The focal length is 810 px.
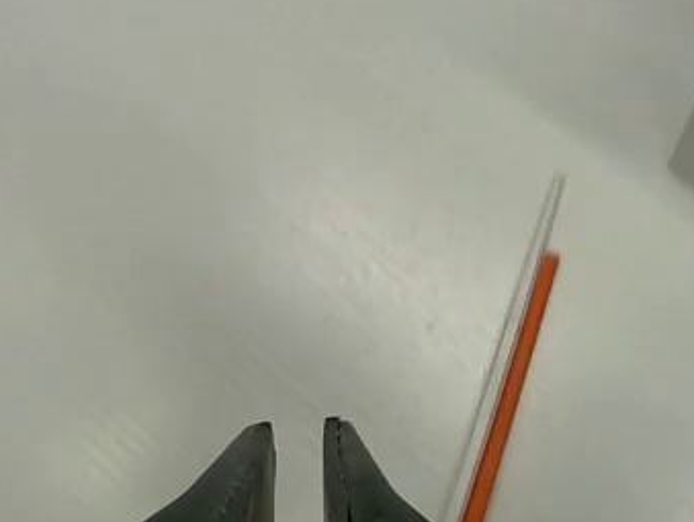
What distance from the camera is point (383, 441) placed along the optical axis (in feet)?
0.837

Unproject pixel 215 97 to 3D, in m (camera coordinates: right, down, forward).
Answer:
(-0.047, -0.059, 0.298)

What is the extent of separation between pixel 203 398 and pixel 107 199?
8.3cm

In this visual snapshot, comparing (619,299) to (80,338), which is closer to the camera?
(619,299)

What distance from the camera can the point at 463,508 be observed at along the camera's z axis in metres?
0.245

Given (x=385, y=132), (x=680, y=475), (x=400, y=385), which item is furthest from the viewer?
(x=385, y=132)

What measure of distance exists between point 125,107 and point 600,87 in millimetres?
168

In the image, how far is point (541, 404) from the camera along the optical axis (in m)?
0.248

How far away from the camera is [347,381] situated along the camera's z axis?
26.2 cm

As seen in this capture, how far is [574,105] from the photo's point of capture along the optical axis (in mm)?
268

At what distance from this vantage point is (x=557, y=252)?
25.8 cm

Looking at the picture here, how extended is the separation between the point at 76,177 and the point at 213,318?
79 mm

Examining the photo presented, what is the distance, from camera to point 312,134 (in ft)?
0.938

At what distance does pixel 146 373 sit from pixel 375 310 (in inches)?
3.28

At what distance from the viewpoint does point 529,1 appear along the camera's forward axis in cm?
28.0

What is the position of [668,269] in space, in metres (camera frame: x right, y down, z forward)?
(0.098, 0.003, 0.249)

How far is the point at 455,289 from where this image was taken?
0.860 feet

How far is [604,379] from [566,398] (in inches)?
0.51

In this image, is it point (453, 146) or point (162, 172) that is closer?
point (453, 146)

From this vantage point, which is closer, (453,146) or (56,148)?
(453,146)

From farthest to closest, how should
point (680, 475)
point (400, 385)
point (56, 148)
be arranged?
1. point (56, 148)
2. point (400, 385)
3. point (680, 475)

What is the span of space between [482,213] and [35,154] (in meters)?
0.170

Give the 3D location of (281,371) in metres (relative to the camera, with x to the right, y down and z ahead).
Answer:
(-0.022, 0.037, 0.268)
